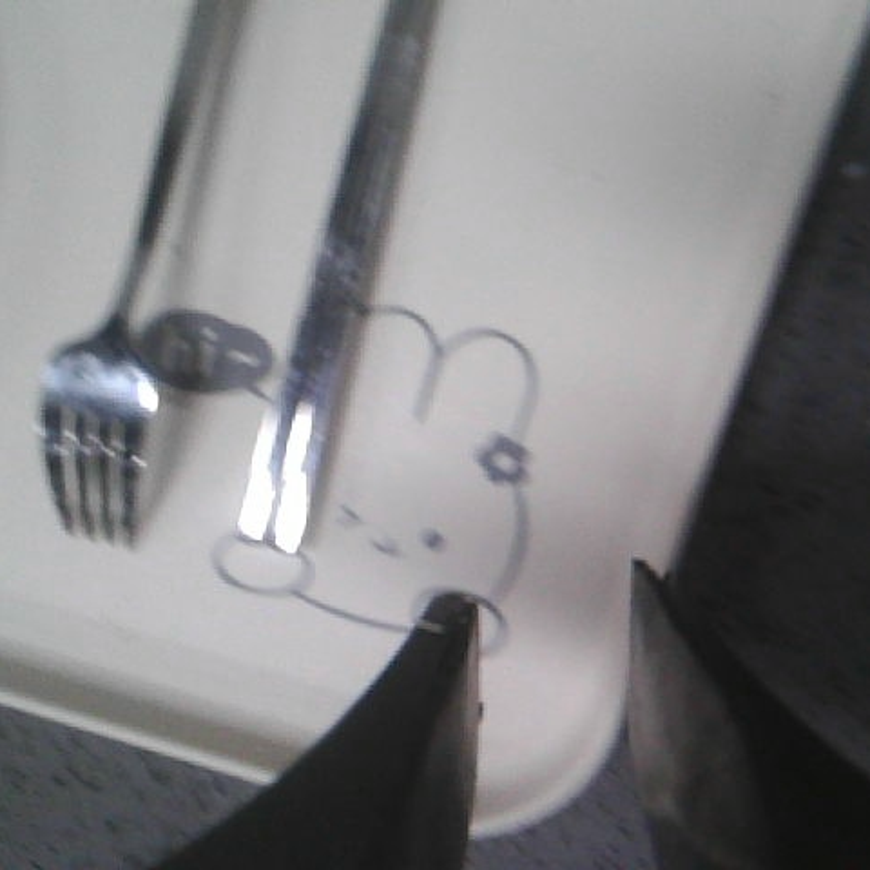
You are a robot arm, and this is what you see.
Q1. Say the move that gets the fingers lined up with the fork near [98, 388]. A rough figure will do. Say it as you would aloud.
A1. ten centimetres left, one centimetre up

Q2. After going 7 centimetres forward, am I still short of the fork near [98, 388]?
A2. yes

